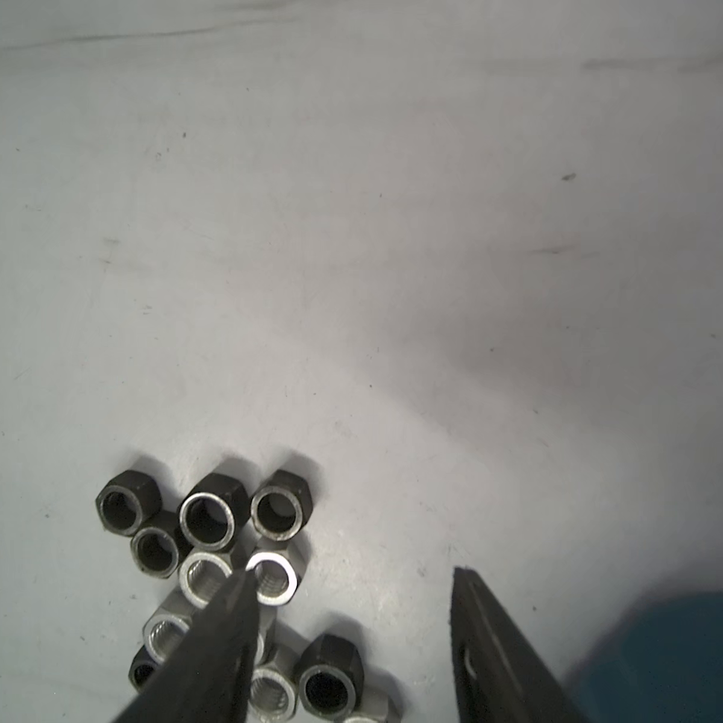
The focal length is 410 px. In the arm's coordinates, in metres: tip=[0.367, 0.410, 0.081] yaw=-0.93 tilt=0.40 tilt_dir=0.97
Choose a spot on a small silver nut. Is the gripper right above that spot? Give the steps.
Small silver nut: at (278, 561)
Going straight down, the gripper lands at: (382, 491)
Gap right in the picture ≈ -0.039 m
Gap up in the picture ≈ -0.025 m
Picture right, in the arm's axes = (cos(yaw), sin(yaw)) = (cos(-0.93), sin(-0.93)) = (0.598, -0.802)
Picture up, in the arm's axes = (-sin(yaw), cos(yaw)) = (0.802, 0.598)
Move = gap right · picture right + gap up · picture up = -0.039 · (0.598, -0.802) + (-0.025) · (0.802, 0.598) = (-0.043, 0.016) m
Target = tip + move = (0.367, 0.410) + (-0.043, 0.016) = (0.324, 0.426) m
Distance to move = √((-0.043)² + 0.016²) = 0.046 m
Lined up (within 0.02 m)? 0.046 ≥ 0.02, so no
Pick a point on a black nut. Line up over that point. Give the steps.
Black nut: at (129, 495)
Going straight down, the gripper lands at: (382, 491)
Gap right in the picture ≈ -0.097 m
Gap up in the picture ≈ -0.003 m
Picture right, in the arm's axes = (cos(yaw), sin(yaw)) = (cos(-0.93), sin(-0.93)) = (0.598, -0.802)
Picture up, in the arm's axes = (-sin(yaw), cos(yaw)) = (0.802, 0.598)
Move = gap right · picture right + gap up · picture up = -0.097 · (0.598, -0.802) + (-0.003) · (0.802, 0.598) = (-0.060, 0.076) m
Target = tip + move = (0.367, 0.410) + (-0.060, 0.076) = (0.307, 0.486) m
Distance to move = √((-0.060)² + 0.076²) = 0.097 m
Already lined up (within 0.02 m)? 0.097 ≥ 0.02, so no
